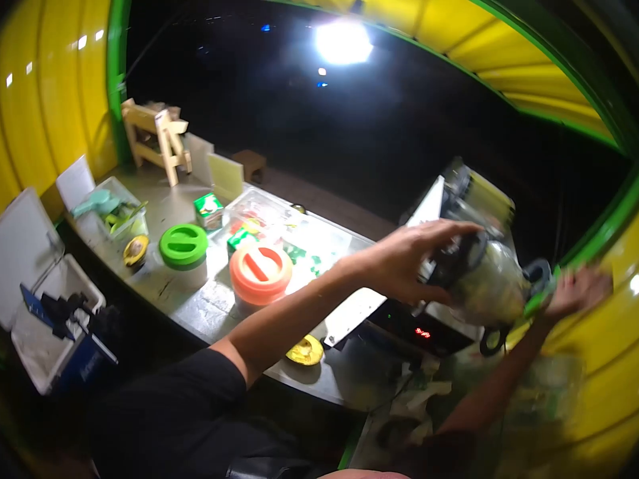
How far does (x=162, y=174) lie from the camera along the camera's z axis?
0.869 meters

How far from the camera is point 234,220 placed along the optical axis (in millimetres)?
778

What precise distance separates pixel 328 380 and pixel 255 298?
319 millimetres

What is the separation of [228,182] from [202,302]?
1.407ft

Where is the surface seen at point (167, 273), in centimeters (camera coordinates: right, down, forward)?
(-47.0, 10.8, 65.5)

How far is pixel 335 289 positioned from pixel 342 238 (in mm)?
492

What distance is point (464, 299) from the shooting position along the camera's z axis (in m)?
0.278

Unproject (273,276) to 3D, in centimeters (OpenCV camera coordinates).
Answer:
(-9.6, 7.8, 50.4)

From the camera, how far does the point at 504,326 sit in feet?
0.876

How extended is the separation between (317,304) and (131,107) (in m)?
0.965

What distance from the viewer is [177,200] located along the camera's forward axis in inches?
32.96

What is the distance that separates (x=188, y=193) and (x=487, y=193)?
38.97 inches

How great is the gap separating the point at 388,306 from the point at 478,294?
0.171 meters

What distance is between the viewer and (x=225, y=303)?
65.4cm

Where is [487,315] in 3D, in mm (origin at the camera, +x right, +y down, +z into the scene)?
(232, 107, 271)

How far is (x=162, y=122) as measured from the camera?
617 millimetres

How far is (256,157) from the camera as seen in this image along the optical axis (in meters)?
2.273

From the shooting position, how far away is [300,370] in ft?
1.917
